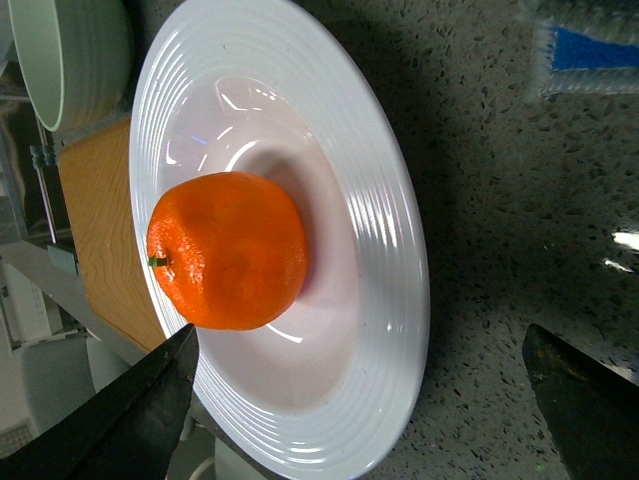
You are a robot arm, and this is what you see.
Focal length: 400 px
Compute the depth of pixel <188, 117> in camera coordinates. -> About 0.211 m.
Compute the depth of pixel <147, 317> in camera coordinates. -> About 0.366 m.
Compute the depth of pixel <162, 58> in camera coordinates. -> About 0.194 m.
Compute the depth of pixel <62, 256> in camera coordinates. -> About 0.653 m.
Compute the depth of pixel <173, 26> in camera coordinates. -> About 0.177 m.
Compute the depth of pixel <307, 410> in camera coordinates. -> About 0.176 m.
